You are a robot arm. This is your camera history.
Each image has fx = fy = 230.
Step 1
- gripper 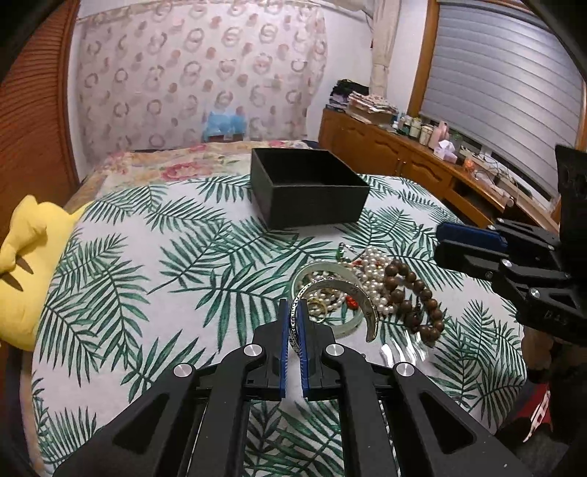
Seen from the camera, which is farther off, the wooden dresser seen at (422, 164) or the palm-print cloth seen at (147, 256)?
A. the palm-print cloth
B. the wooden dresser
B. the wooden dresser
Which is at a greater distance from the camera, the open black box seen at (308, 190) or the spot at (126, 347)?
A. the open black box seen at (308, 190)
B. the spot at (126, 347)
A. the open black box seen at (308, 190)
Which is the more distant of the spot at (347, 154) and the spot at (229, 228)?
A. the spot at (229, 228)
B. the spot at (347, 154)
B. the spot at (347, 154)
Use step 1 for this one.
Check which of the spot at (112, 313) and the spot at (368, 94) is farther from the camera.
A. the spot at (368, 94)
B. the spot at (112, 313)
A. the spot at (368, 94)
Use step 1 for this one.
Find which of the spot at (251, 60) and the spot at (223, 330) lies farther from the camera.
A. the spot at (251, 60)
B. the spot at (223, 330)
A. the spot at (251, 60)
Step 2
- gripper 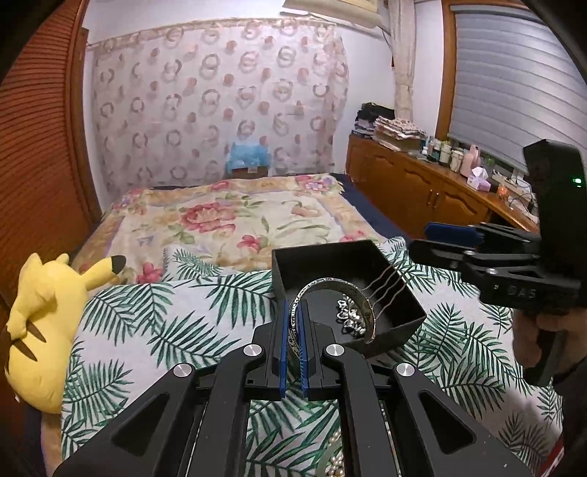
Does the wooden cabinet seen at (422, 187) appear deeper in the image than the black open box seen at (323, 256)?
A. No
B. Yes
B. Yes
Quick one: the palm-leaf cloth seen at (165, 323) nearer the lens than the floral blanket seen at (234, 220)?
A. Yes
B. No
A. Yes
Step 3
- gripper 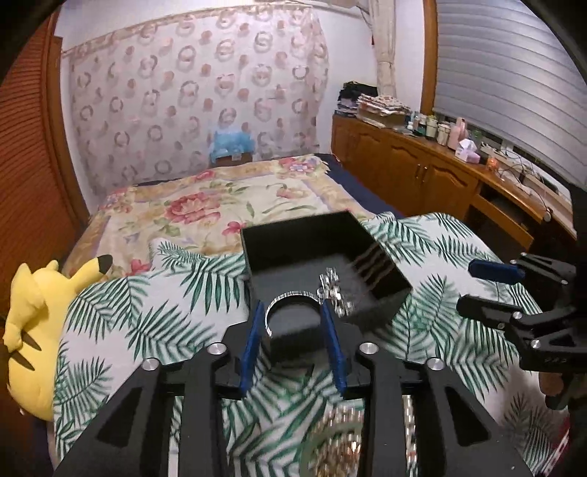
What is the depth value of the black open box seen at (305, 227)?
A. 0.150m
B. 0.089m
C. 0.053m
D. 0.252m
D. 0.252m
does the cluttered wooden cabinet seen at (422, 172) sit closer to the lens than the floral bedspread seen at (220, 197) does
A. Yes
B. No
B. No
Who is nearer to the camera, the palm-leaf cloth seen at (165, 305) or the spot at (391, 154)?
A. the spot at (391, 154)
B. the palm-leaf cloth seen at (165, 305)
B. the palm-leaf cloth seen at (165, 305)
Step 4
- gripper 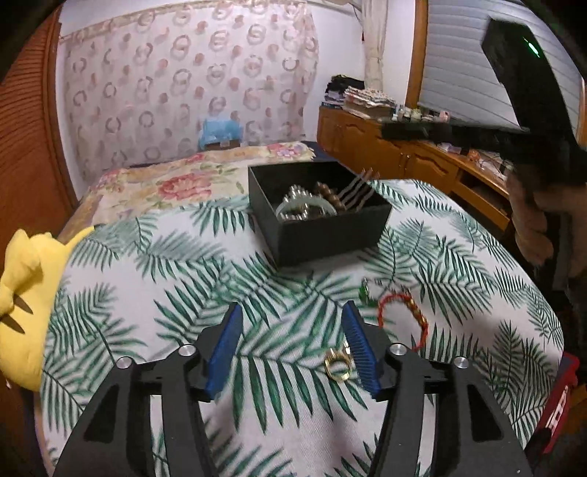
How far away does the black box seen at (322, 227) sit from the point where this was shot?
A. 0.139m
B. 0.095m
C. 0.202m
C. 0.202m
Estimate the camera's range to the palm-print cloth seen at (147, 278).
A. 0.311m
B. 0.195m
B. 0.195m
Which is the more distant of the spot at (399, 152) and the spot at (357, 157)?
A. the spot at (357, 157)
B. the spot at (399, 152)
A. the spot at (357, 157)
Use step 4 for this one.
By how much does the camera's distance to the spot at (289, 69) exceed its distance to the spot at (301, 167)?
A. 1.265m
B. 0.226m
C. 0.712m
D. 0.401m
A. 1.265m
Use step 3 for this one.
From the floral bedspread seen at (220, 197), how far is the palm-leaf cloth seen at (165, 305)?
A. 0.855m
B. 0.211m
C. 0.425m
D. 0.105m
A. 0.855m
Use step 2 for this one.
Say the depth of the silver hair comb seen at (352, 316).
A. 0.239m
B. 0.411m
A. 0.239m
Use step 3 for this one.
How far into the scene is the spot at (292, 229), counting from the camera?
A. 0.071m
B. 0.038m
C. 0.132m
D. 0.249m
D. 0.249m
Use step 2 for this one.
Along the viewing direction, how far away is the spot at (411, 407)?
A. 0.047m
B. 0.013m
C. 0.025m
A. 0.047m
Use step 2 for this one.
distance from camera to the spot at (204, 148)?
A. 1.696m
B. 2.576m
A. 1.696m
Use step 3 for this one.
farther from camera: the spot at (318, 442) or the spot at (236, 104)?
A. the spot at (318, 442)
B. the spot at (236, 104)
B. the spot at (236, 104)
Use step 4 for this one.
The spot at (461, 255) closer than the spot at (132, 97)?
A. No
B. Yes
B. Yes
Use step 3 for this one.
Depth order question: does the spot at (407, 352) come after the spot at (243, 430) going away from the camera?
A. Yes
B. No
A. Yes
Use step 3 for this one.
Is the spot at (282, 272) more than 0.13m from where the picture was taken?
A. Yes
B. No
A. Yes
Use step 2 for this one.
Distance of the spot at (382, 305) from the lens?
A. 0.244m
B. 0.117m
A. 0.244m
